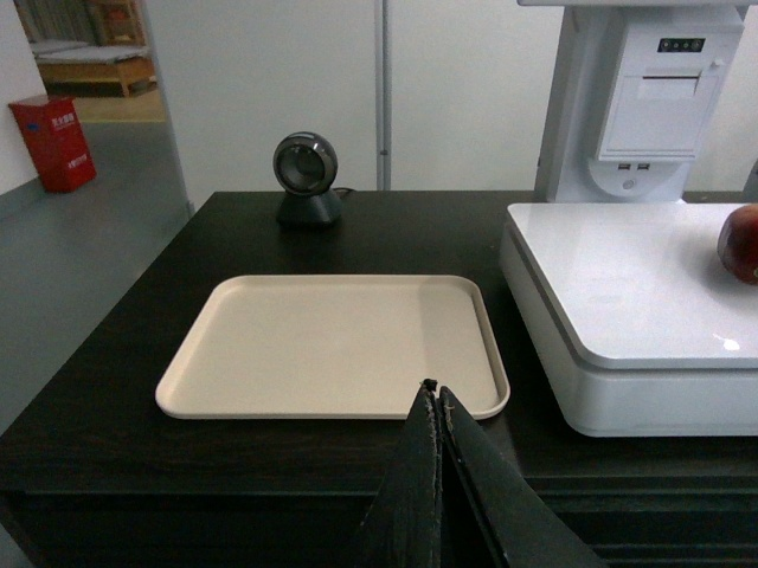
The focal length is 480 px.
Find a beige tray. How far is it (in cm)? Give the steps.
Pixel: (277, 346)
Endpoints: (180, 347), (496, 347)
Span in pixels = 496 - 180 = 316 px
Real span ≈ 30.2 cm
Depth = focal length * real span / span in pixels = 480 * 30.2 / 316 = 45.9 cm
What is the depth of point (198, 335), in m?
0.479
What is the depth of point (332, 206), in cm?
71.5
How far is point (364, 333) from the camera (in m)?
0.490
